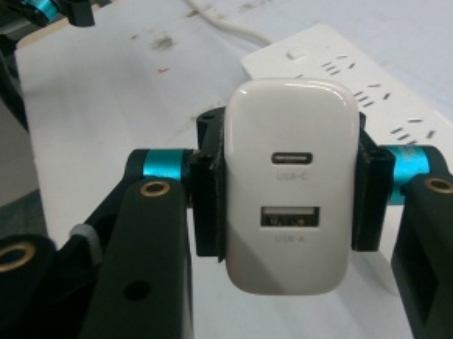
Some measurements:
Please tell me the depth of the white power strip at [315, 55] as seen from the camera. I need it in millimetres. About 275 mm
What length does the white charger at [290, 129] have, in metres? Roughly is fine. About 0.06 m
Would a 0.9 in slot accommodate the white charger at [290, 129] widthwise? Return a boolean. False
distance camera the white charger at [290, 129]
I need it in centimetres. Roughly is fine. About 9 cm
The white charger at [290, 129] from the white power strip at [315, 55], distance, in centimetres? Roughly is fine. About 20 cm
